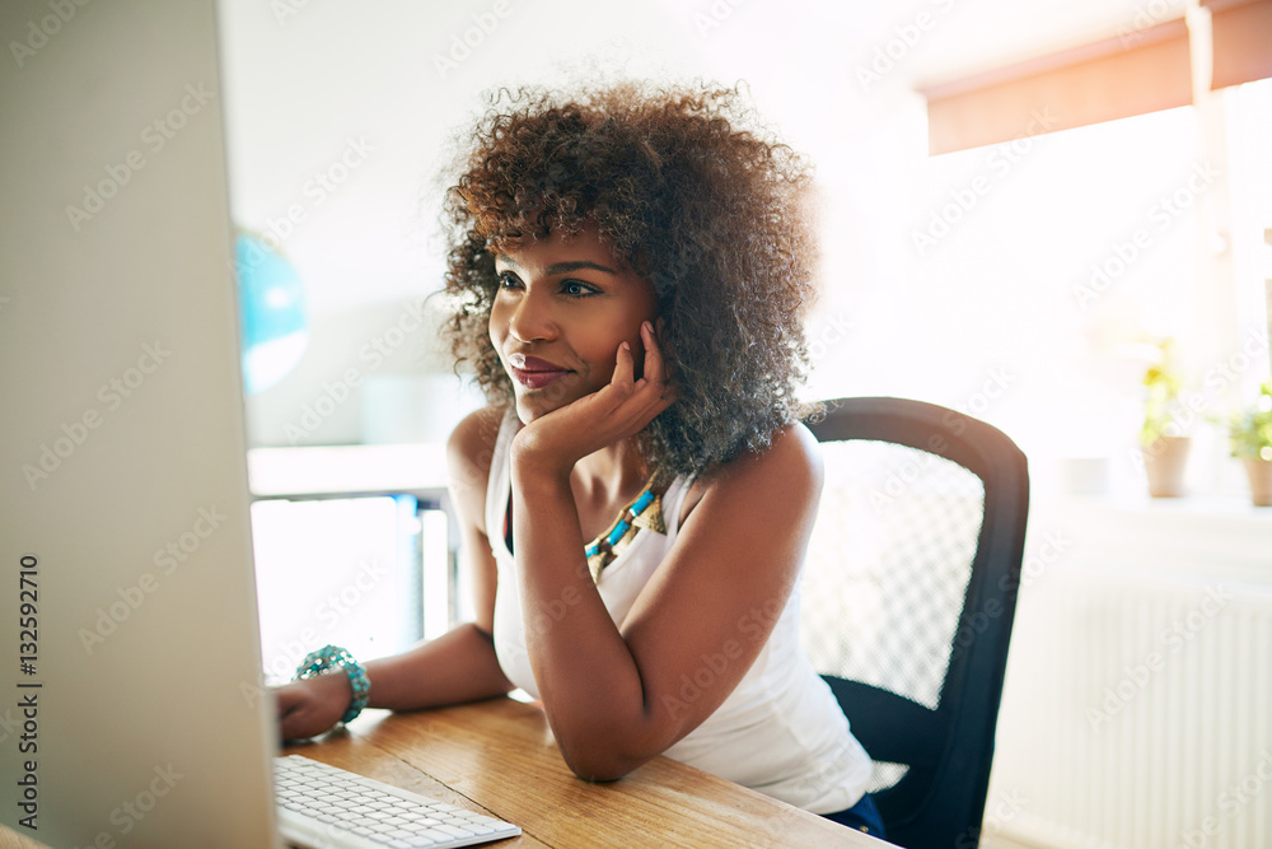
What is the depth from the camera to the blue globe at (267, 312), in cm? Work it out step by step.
Opposite edges: (244, 230), (253, 394)
Actual span parallel to the image plane: about 34.8 cm
Apparent span = sqrt((253 - 244)^2 + (394 - 230)^2) = 164 px
Focal length: about 920 px
Depth = focal length * actual span / apparent span = 920 * 34.8 / 164 = 195.2 cm
